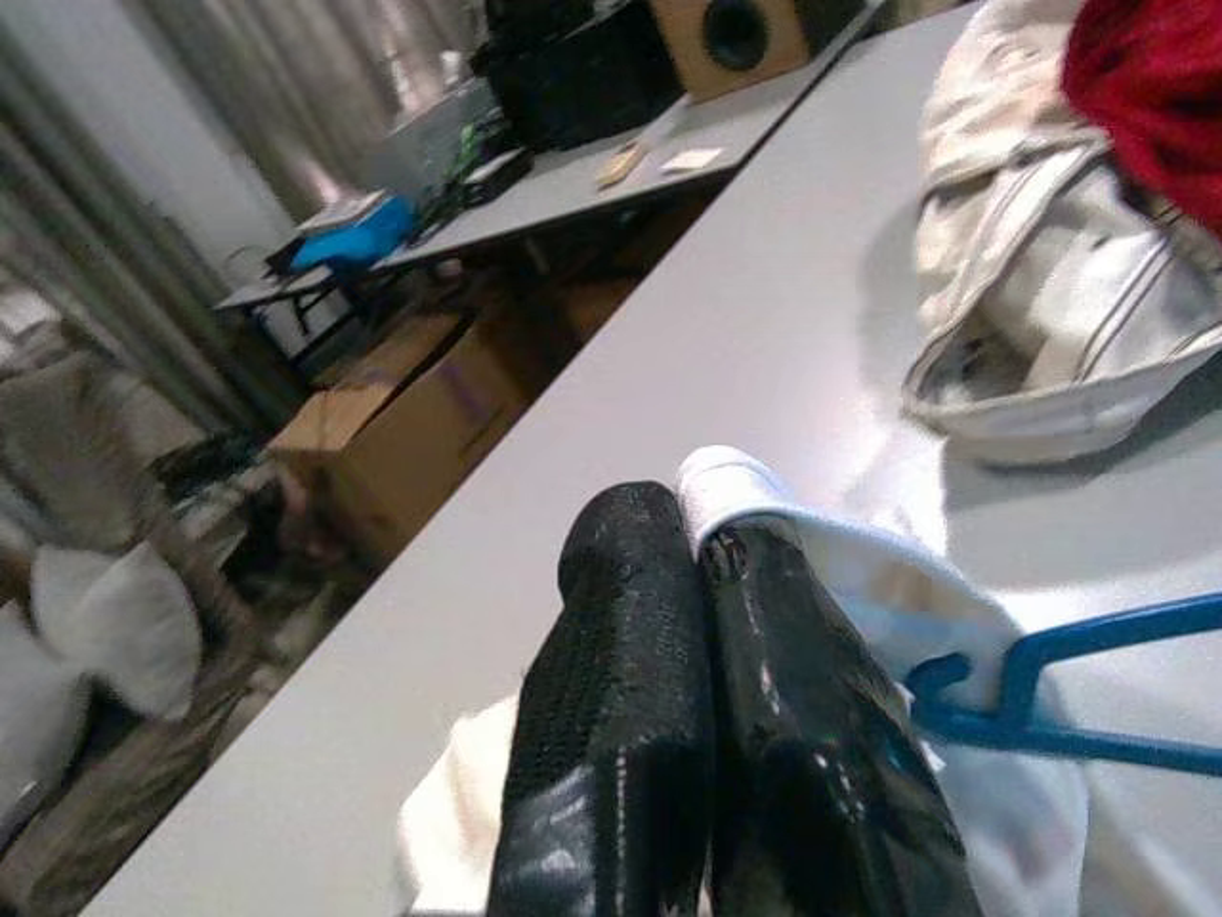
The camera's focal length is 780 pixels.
Q: which is deeper the white fabric located at (111, 616) or the blue hook
A: the white fabric
Q: Let me know whether the white fabric located at (111, 616) exceeds 100 mm in width. Reply YES or NO.
A: YES
Q: Tell me how far it is between the blue hook located at (1012, 726) and the white fabric located at (111, 616).
A: about 1129 mm
